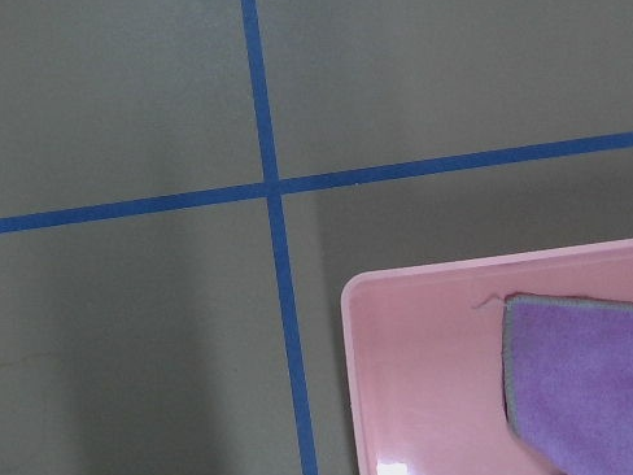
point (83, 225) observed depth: 401 mm.
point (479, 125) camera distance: 416 mm.
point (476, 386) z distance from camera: 399 mm.
